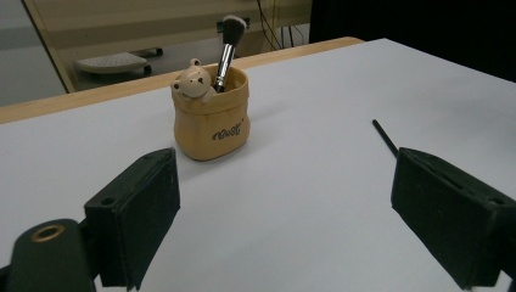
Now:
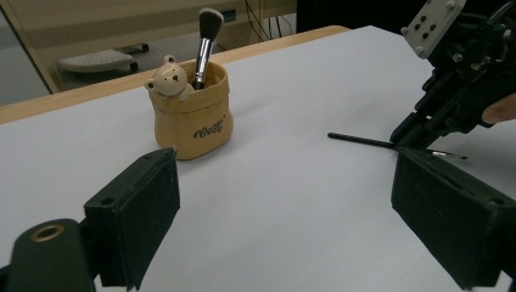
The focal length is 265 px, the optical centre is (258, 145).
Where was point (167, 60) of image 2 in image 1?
[193, 63]
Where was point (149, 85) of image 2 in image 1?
[174, 86]
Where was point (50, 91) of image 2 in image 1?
[67, 91]
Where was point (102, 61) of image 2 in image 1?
[118, 63]
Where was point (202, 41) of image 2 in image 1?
[225, 47]
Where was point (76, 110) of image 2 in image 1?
[97, 108]
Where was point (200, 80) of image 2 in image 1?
[221, 84]
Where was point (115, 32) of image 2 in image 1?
[132, 35]
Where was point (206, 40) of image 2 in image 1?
[228, 46]
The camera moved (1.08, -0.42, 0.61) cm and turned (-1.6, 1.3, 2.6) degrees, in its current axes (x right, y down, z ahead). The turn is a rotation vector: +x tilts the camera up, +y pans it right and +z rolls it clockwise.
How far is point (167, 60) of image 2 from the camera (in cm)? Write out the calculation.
Same point in image 1: (193, 63)
Lens distortion: small
With the camera's turn undone = (193, 63) rotated by (1.6, -1.3, -2.6) degrees = (182, 58)
Disparity in x = 182 - 167 = 15 px
Pixels from centre = 182 - 258 = -76 px
Depth = (focal length × move right - pixels from centre × move ahead) / disparity = (265 × 1.08 - (-76) × 0.61) / 15 = (286.2 - (-46.36)) / 15 = 332.56 / 15 = 22.2 cm
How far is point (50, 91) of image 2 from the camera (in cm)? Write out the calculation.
Same point in image 1: (67, 91)
Lens distortion: small
With the camera's turn undone = (67, 91) rotated by (1.6, -1.3, -2.6) degrees = (54, 91)
Disparity in x = 54 - 50 = 4 px, too small to triangulate
Estimated depth ≈ 122.4 cm
